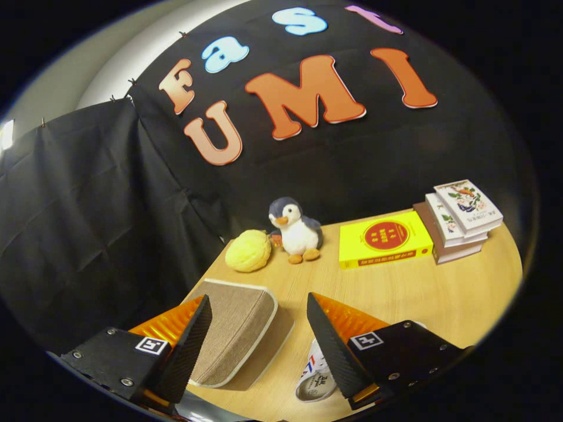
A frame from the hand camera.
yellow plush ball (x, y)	(248, 251)
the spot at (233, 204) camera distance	0.975 m.
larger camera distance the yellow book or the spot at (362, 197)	The spot at (362, 197).
